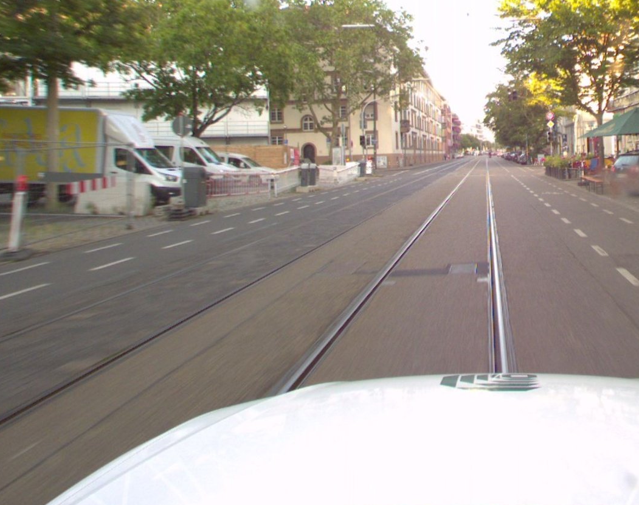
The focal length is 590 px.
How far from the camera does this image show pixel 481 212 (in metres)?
14.7

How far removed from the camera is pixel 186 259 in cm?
1068

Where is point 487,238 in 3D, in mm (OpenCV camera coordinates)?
(2984, -195, 10280)

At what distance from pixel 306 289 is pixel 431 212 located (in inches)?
354

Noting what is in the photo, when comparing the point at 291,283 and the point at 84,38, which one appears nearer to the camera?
the point at 291,283

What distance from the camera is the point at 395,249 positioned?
989cm

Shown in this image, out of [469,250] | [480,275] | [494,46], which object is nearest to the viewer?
[480,275]

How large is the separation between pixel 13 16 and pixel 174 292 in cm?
1155

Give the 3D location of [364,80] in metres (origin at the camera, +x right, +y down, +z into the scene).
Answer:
(4.57, -17.48, 60.44)

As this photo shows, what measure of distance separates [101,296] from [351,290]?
2999 millimetres

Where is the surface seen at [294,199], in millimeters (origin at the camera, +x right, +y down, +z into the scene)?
(-842, -2153, 24972)

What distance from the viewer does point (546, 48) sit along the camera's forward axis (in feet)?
89.8

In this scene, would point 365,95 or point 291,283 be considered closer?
point 291,283

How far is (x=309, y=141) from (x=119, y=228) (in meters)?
53.2

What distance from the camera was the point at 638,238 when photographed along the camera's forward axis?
9.54m

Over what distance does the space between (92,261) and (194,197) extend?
7.93 meters

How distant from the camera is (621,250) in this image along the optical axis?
8466mm

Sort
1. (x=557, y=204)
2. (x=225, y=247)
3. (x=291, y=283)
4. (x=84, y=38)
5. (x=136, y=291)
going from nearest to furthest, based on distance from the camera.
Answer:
(x=291, y=283), (x=136, y=291), (x=225, y=247), (x=557, y=204), (x=84, y=38)

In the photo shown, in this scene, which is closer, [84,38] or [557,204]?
[557,204]

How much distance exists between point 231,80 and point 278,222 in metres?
13.0

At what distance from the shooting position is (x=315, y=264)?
908 cm

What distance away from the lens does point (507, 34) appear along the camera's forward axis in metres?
30.0

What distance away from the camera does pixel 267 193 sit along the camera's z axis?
25.1 m
